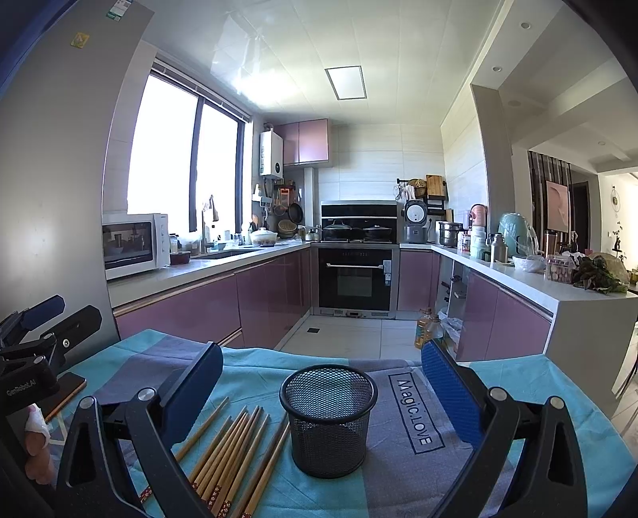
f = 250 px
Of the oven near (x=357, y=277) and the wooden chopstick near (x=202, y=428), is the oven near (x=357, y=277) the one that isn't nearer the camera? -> Yes.
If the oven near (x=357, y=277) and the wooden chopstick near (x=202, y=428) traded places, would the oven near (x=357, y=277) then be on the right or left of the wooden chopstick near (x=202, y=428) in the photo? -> Left.
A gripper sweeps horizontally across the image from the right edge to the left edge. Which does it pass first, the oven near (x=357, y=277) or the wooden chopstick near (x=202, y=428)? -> The oven.
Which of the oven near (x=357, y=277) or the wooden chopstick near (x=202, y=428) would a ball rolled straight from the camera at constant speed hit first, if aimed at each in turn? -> The wooden chopstick.
